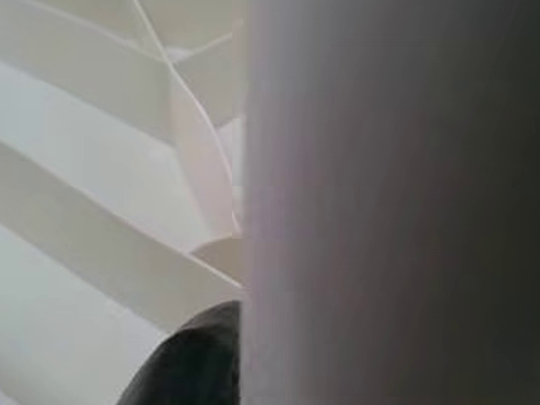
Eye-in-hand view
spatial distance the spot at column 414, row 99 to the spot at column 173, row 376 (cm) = 4
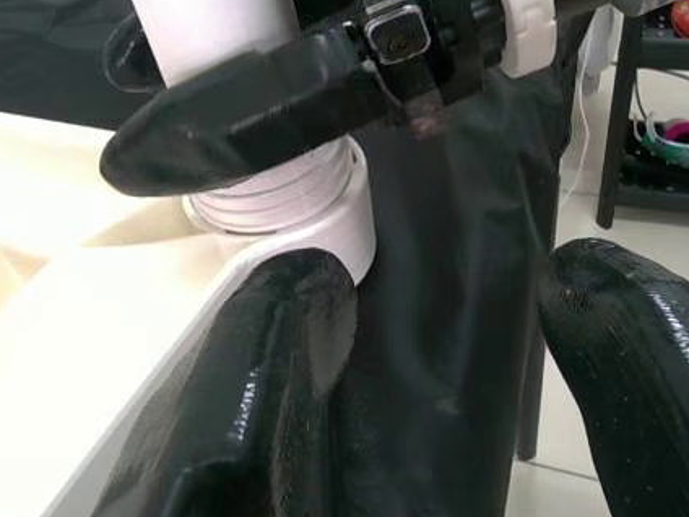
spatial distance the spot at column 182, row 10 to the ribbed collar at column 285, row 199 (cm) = 6
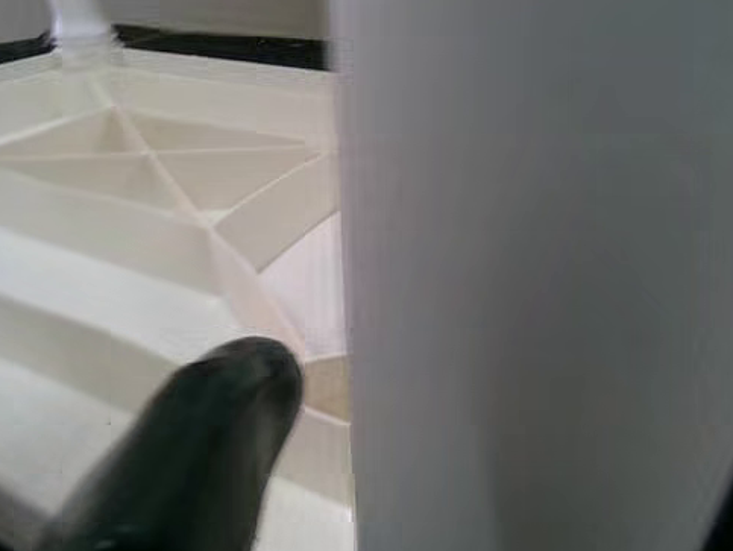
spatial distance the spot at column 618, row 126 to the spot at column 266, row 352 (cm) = 6
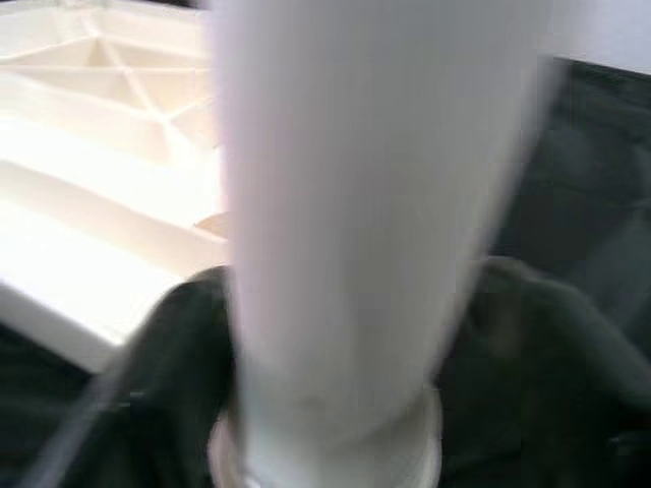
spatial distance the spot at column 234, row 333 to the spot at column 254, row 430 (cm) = 2
